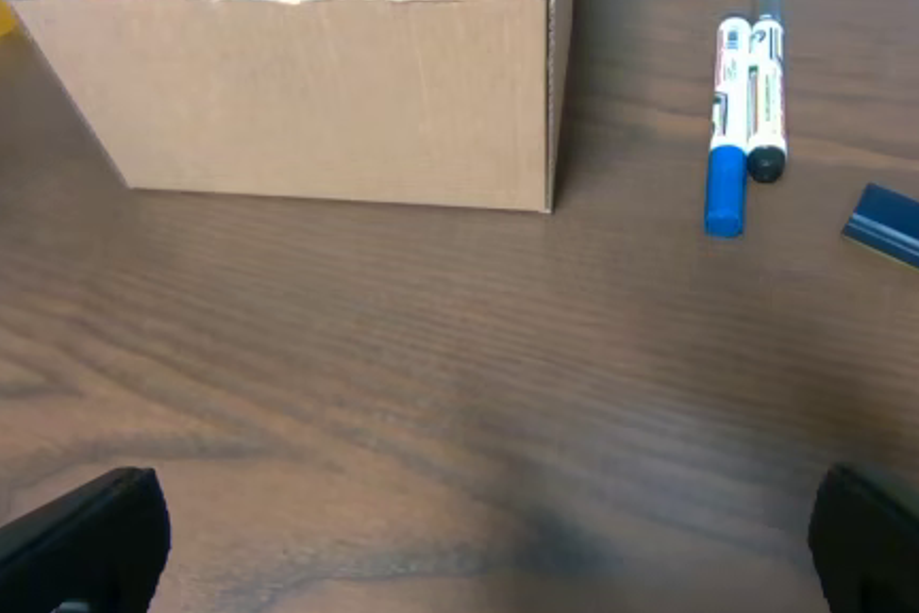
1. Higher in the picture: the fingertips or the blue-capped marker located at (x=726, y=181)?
the blue-capped marker located at (x=726, y=181)
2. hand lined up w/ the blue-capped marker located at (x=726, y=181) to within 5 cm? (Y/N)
N
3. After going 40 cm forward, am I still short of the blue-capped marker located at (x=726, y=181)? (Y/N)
N
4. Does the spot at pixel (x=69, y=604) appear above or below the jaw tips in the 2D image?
below
